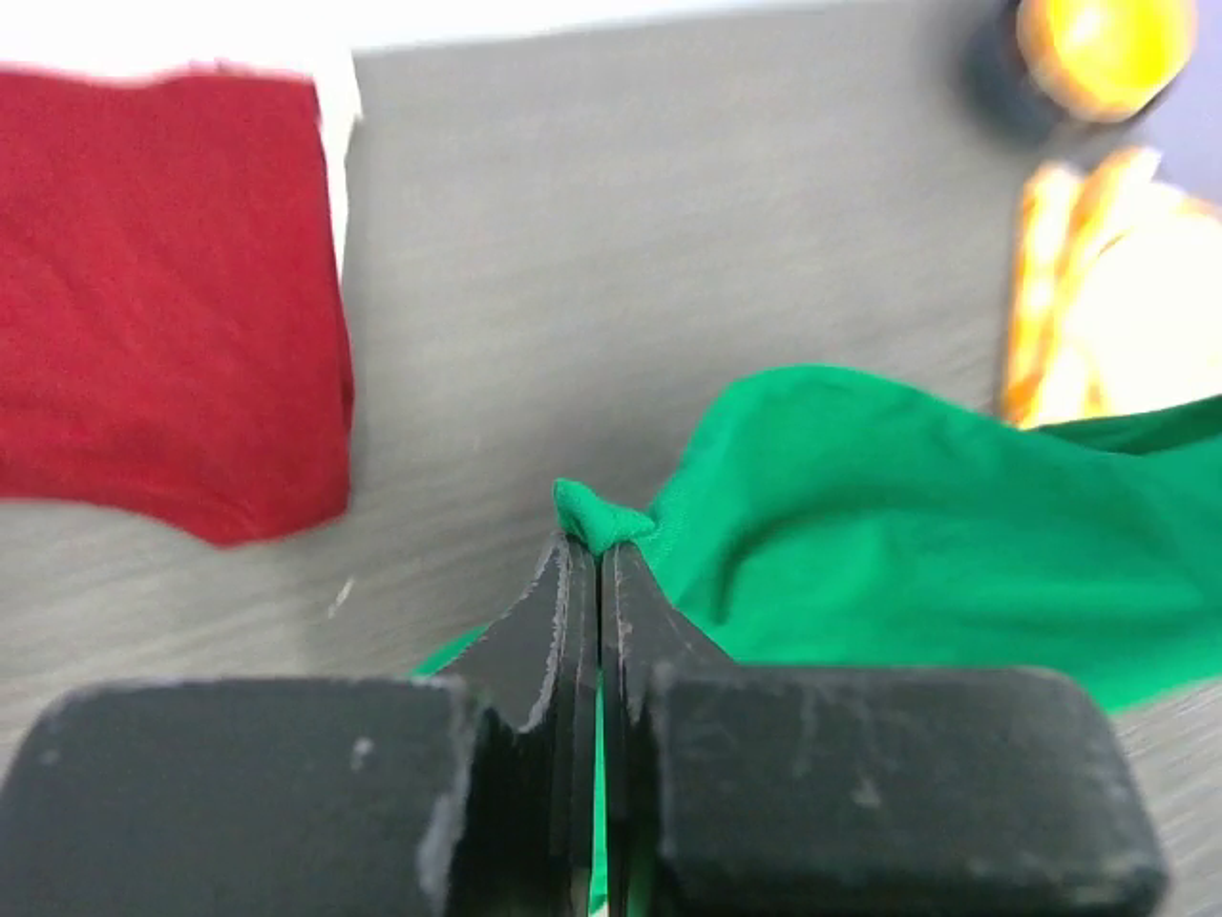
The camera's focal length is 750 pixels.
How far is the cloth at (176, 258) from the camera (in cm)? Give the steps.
Real span ≈ 21.8 cm
Opposite edges: (176, 75), (176, 524)
Span in pixels = 524 - 75 = 449 px
Distance = focal length * real span / span in pixels = 750 * 21.8 / 449 = 36.4 cm
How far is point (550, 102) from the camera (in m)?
0.490
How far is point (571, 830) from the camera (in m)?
0.064
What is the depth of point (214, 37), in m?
0.391
